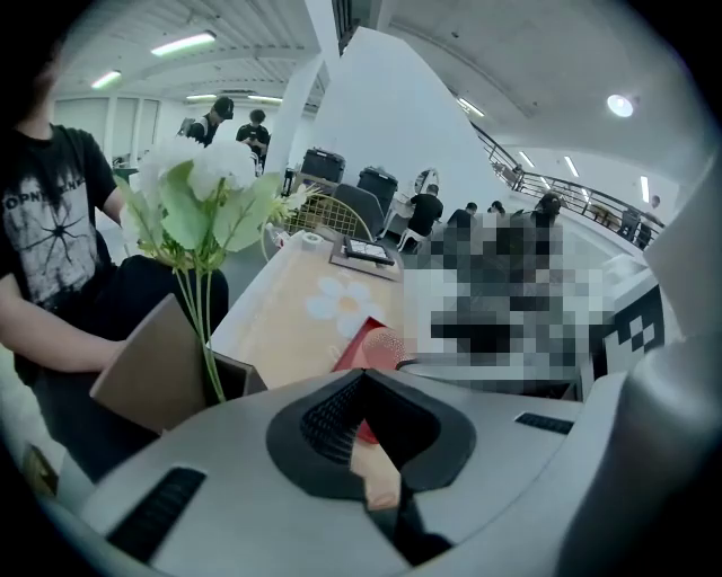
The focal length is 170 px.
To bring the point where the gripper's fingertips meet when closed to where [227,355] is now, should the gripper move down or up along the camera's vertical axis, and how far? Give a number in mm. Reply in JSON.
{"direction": "down", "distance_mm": 44}

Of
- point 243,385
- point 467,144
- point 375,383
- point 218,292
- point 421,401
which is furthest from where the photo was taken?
point 467,144

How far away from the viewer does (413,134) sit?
2236mm

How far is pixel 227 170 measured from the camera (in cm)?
8.2

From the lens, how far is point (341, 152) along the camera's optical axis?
2296 mm

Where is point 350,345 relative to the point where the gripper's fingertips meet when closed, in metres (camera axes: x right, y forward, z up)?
(-0.028, 0.164, -0.044)

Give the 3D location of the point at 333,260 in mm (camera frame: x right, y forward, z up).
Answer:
(-81, 470, 74)

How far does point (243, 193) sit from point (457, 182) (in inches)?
152.90

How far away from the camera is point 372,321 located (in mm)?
337

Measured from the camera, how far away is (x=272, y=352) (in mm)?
229

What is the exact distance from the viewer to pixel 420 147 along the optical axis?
2.368m

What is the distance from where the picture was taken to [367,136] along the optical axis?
2.202 metres

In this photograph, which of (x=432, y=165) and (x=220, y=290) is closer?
(x=220, y=290)

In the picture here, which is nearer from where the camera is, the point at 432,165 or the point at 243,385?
the point at 243,385

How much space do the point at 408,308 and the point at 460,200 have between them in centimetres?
367.6

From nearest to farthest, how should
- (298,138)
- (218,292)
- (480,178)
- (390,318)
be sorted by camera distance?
(390,318) → (218,292) → (298,138) → (480,178)

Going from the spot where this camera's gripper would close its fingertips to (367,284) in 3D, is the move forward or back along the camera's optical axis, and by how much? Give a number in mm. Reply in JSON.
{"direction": "forward", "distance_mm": 346}

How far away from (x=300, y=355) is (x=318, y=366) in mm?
33

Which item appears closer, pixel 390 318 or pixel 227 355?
pixel 227 355

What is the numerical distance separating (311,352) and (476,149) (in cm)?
427.1

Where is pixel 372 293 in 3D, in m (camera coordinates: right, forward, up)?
(0.028, 0.434, -0.017)

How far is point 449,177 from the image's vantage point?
107.08 inches

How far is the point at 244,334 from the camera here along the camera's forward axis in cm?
23.0

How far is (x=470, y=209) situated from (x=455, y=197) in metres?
0.605

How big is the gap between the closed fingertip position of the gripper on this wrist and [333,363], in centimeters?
16.5

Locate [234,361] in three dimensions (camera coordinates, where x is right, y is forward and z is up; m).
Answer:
(-0.107, 0.116, -0.062)

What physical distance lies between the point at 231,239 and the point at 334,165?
2.557 metres
